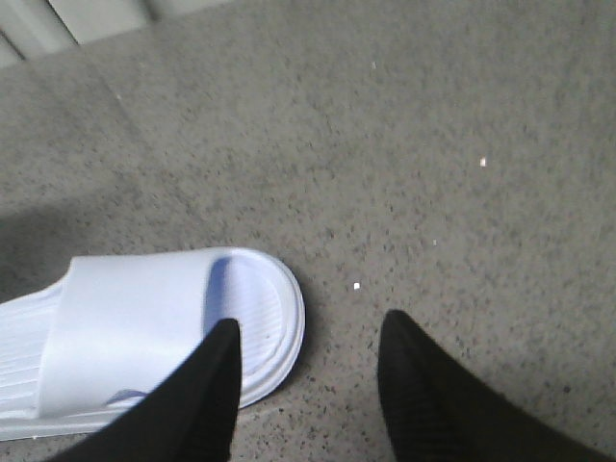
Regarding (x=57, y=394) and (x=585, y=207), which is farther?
(x=585, y=207)

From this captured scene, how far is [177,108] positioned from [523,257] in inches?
12.53

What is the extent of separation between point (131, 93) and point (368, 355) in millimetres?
359

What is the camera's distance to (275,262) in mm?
271

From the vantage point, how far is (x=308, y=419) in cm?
23.8

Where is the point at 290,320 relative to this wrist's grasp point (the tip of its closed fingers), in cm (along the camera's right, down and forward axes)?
(-1.2, 1.9, 12.4)

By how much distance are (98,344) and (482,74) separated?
0.314m

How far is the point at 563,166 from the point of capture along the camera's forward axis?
0.290m

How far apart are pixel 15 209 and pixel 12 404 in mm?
198

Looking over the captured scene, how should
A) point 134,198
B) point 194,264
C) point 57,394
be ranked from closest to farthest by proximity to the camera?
point 57,394
point 194,264
point 134,198

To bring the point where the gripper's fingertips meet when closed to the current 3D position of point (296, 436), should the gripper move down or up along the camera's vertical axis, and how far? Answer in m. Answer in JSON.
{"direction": "down", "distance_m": 0.074}

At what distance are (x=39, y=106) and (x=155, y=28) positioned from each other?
0.499ft

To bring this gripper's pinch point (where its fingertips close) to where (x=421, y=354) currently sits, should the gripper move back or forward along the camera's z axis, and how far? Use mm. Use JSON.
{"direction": "back", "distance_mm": 27}

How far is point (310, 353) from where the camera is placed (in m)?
0.258

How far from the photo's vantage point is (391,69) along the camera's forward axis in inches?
15.27

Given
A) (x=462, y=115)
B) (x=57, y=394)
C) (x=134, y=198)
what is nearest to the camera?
(x=57, y=394)

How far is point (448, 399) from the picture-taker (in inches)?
2.96

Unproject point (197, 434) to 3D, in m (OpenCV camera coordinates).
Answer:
(-0.018, 0.033, 0.073)

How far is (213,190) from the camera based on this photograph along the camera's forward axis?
1.169 ft

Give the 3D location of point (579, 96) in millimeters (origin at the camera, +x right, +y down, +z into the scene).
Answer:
(180, -84, 320)

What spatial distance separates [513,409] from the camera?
0.239 ft

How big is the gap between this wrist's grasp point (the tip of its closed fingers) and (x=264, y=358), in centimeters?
12.8

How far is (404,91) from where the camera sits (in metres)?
0.367

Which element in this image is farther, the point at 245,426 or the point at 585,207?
the point at 585,207

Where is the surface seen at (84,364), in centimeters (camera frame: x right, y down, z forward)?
(-10.9, 6.9, 22.8)

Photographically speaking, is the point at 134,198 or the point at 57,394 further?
the point at 134,198

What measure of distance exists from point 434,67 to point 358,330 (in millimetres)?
228
